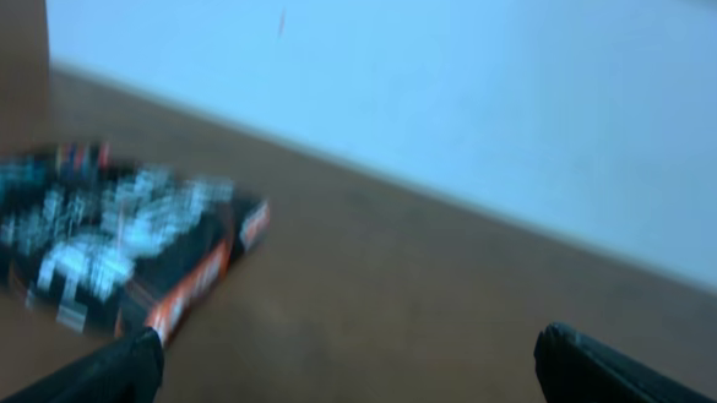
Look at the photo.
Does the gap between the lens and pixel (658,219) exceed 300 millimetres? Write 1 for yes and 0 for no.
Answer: 1
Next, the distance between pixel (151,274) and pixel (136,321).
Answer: 31 millimetres.
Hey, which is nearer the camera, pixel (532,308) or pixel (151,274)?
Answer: Pixel (151,274).
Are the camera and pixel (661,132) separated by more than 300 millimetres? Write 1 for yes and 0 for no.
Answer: 1
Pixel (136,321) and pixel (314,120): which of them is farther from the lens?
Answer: Pixel (314,120).
